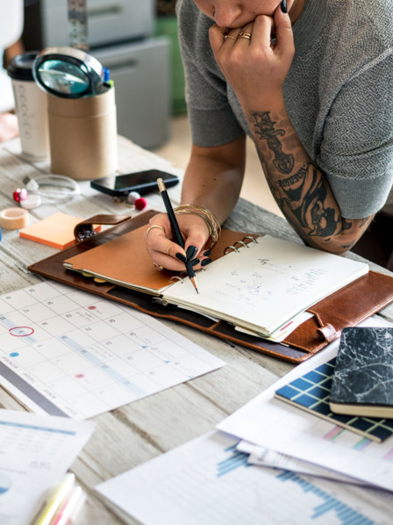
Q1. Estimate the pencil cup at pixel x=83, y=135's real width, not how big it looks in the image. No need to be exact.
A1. 0.1 meters

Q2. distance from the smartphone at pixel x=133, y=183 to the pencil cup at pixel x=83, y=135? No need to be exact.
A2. 0.1 meters

